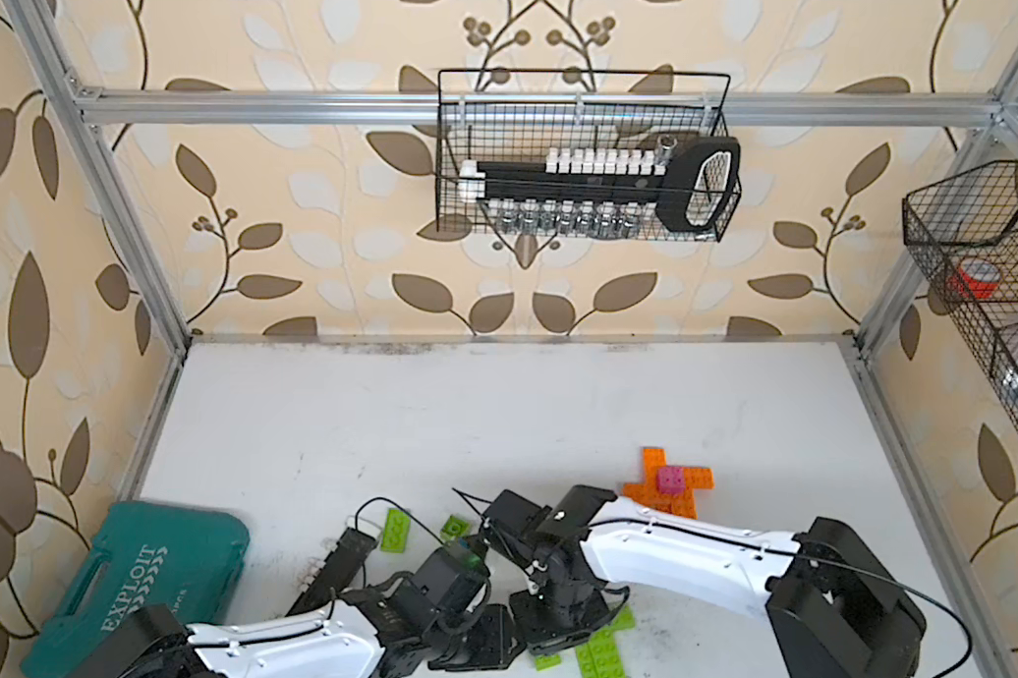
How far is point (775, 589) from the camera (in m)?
0.496
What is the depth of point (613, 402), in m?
1.138
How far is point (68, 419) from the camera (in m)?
0.974
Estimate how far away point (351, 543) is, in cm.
97.3
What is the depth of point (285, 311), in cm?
121.6
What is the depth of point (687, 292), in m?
1.191
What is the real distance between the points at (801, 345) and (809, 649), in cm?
84.7
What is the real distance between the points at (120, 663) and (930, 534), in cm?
103.0
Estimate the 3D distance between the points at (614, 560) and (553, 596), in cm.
13.9
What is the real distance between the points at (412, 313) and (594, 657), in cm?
63.6
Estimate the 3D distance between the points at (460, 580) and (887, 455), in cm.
75.4
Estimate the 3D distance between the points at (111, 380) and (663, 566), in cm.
86.1
